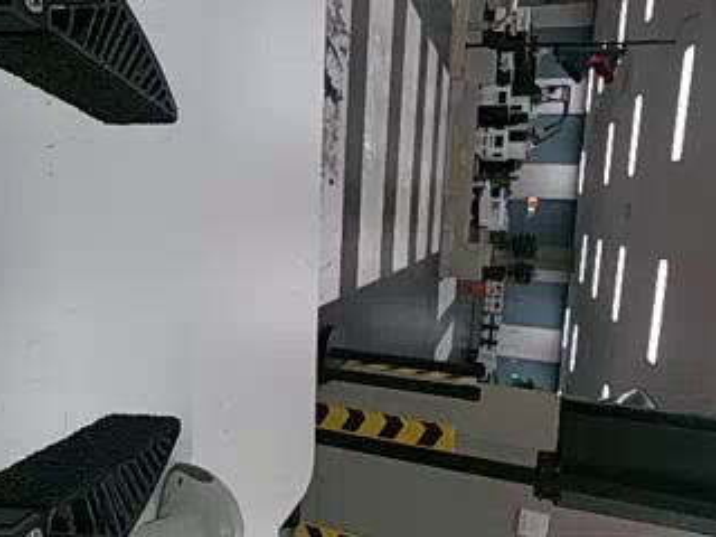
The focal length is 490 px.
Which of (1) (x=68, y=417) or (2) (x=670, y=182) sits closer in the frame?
(1) (x=68, y=417)

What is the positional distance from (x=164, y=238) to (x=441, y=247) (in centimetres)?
642.2

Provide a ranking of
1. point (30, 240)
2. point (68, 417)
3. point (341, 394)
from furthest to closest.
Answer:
1. point (341, 394)
2. point (68, 417)
3. point (30, 240)

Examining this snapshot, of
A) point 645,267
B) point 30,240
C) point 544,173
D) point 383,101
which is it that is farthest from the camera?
point 544,173

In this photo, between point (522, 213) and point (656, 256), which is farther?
point (522, 213)

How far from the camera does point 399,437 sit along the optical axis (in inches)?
89.83

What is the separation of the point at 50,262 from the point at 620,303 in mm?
8499

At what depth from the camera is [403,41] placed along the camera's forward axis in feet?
12.51

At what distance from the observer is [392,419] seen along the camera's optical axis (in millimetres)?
2335

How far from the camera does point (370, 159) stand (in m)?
3.29

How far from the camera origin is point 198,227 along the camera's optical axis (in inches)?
15.75

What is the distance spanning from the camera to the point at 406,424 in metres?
2.31

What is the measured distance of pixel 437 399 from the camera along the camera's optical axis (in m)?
2.57

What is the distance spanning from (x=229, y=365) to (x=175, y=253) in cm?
13.5

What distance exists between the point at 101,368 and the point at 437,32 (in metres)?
5.52

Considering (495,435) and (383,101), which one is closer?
(495,435)

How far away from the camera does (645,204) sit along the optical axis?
668.2 centimetres

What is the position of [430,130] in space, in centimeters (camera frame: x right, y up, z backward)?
(78.1, 147.8, -520.1)

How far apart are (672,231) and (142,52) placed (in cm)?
642.9

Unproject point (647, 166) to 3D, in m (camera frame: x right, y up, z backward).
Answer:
(4.073, 1.433, -6.754)

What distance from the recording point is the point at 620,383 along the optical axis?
7.09 meters

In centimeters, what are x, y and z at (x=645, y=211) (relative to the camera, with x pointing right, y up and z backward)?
(398.2, 79.1, -666.1)

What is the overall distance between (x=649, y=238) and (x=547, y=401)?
471.0 centimetres
